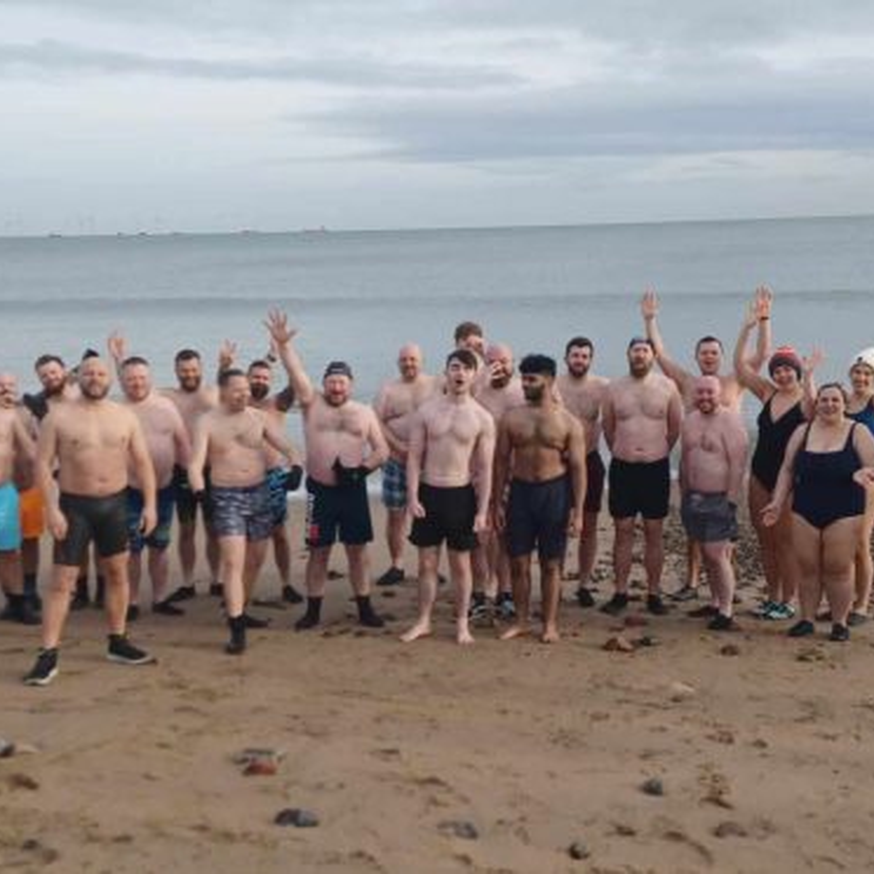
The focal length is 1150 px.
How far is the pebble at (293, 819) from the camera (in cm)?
532.0
